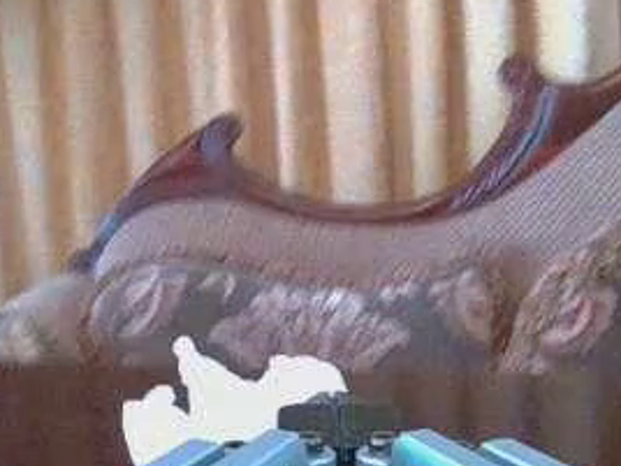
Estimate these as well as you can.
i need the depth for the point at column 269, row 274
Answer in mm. 1569 mm
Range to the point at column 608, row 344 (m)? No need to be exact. 1.33 m
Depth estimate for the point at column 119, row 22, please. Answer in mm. 2299 mm
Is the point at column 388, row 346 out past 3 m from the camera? no
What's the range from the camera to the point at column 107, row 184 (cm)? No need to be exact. 241 cm
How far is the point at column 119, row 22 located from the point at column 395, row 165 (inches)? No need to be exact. 31 in
